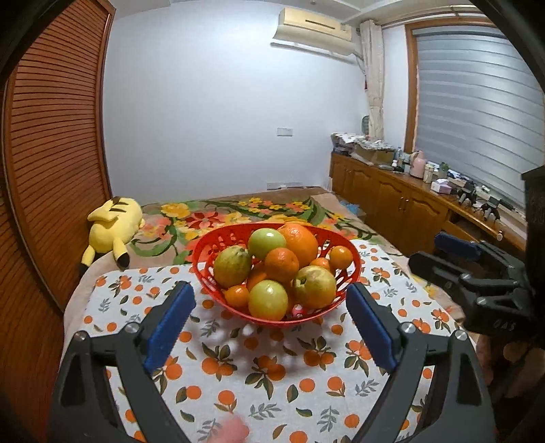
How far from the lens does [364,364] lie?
0.764ft

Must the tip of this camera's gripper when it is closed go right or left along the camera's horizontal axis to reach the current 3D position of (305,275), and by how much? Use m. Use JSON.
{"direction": "right", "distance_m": 0.045}

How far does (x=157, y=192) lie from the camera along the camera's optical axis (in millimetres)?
1950

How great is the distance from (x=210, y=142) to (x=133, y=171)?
872mm

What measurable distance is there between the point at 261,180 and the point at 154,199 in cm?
117.6

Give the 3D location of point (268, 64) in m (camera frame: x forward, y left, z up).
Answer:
(1.633, 0.024, 1.611)

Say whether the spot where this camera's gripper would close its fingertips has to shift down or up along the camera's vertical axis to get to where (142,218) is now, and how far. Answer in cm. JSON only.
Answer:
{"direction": "up", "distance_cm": 8.4}

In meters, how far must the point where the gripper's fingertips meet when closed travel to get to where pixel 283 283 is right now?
0.14

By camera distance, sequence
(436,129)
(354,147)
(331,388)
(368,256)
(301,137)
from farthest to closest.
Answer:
(301,137)
(354,147)
(436,129)
(368,256)
(331,388)

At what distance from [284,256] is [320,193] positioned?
1.40m

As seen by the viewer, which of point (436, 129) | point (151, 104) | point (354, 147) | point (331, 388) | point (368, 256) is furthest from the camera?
point (354, 147)

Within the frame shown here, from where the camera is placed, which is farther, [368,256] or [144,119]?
[144,119]

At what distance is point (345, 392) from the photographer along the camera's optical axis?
0.20 m

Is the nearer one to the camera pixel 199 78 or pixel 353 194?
pixel 199 78

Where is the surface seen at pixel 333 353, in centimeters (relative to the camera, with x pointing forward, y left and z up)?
(25.4, -9.0, -18.3)

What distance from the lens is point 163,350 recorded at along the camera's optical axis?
0.239 feet

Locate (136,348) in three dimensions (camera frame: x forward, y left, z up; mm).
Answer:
(60, 53, -48)

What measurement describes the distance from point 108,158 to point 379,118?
2.85 meters

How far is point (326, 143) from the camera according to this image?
222.3 centimetres

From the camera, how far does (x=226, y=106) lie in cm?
175.6

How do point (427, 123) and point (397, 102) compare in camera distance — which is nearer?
point (427, 123)

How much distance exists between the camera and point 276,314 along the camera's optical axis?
224 millimetres

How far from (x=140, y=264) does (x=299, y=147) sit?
195.1 cm

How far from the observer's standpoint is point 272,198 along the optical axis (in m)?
1.48

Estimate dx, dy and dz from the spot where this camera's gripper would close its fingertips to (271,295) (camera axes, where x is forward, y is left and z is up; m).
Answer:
(0.102, -0.001, -0.044)

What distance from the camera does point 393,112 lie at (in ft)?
5.48

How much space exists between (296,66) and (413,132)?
135.2 cm
